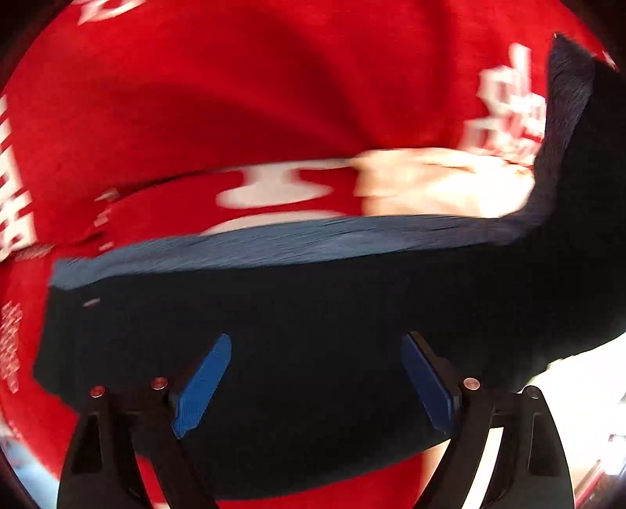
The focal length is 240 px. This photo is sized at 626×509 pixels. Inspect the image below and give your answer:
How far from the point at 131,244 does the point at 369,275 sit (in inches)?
11.54

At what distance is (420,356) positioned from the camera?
0.094 meters

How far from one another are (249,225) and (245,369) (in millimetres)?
147

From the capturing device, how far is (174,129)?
19.0 cm

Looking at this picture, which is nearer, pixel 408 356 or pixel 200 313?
pixel 408 356

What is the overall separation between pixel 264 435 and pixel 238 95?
29.3 centimetres

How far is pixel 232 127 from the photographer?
0.204 metres

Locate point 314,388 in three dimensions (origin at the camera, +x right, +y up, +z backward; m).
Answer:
(0.000, -0.098, -0.172)

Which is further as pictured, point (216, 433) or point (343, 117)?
point (343, 117)

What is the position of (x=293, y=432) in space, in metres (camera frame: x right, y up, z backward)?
(-0.017, -0.133, -0.157)

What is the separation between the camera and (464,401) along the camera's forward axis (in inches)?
2.52

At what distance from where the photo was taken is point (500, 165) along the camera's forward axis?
0.269m

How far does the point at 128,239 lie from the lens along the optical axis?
0.829 ft

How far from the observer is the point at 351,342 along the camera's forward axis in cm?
18.9

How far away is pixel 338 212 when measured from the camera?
0.259 m

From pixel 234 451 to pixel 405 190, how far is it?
1.036 ft

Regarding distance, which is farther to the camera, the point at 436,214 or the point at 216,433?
the point at 436,214
